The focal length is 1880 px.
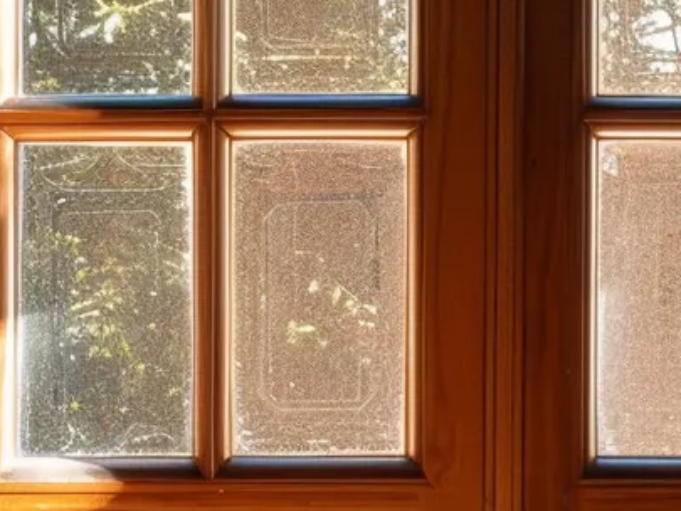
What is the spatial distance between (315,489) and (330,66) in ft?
1.37

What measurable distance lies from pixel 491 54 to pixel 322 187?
0.69ft

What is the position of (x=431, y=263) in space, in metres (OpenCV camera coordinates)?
(0.09, 0.01, 1.83)

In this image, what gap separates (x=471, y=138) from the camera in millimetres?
1828

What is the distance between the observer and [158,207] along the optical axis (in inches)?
73.6

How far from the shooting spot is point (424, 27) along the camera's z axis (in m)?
1.84

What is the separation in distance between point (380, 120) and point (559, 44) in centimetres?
19

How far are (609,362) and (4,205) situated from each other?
0.61m

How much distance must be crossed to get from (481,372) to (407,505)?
150 millimetres

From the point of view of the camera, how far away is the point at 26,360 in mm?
1887

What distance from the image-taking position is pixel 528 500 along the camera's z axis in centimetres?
183

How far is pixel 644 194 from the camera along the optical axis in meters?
1.83

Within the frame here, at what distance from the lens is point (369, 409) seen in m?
1.85

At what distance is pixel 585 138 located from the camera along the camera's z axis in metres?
1.82

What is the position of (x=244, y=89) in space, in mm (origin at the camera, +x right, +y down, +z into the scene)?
(-92, -162, 1878)

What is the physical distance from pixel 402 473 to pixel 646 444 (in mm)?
242

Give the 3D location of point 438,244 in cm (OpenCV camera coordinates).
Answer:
(10, -1, 183)

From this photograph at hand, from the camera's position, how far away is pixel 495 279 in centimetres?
182
